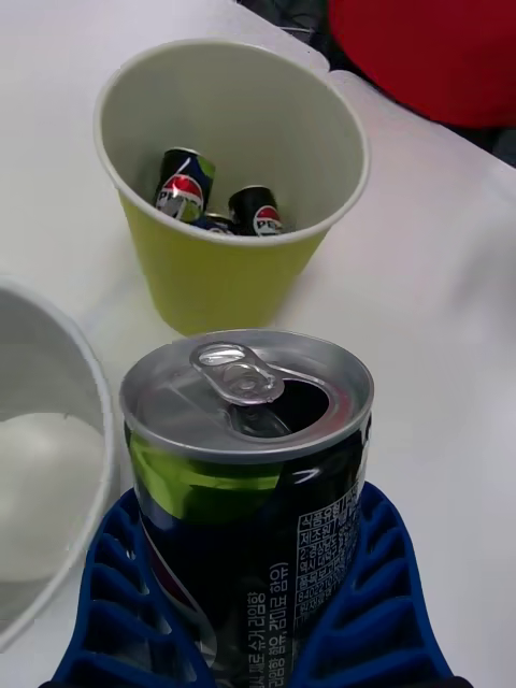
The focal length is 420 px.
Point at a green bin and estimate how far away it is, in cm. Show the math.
Position in the image: (216, 280)
Opposite edges: (194, 41), (286, 294)
Apparent size = √((286 − 194)² + (294 − 41)²) = 269 px
Real size ≈ 22.7 cm
Distance from the camera = focal length × real size / apparent size = 420 × 22.7 / 269 = 35.4 cm
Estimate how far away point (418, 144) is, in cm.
66.7
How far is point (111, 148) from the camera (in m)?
0.314
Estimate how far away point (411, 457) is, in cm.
47.4
